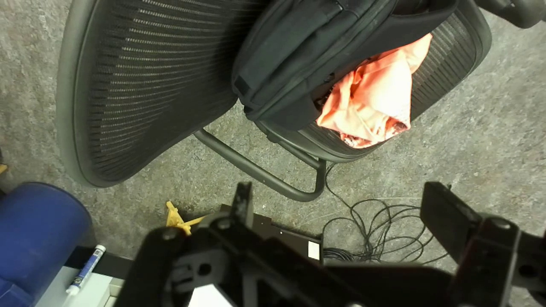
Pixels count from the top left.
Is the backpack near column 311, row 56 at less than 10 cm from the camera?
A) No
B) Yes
A) No
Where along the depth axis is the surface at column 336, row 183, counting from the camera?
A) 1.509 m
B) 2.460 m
A) 1.509 m
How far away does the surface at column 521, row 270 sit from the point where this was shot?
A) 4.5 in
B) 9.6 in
A) 4.5 in
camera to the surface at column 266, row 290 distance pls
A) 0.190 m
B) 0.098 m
B) 0.098 m
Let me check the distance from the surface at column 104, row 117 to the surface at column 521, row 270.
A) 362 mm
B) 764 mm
A) 362 mm
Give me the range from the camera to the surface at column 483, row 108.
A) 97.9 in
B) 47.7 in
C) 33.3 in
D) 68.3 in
B) 47.7 in
